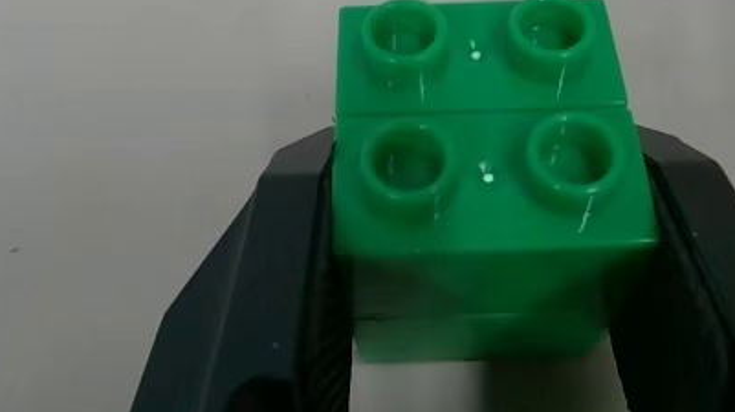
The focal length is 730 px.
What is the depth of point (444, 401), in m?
0.088
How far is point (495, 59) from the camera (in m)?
0.085
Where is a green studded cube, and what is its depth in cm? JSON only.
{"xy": [492, 209], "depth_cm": 7.4}
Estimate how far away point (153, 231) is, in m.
0.106
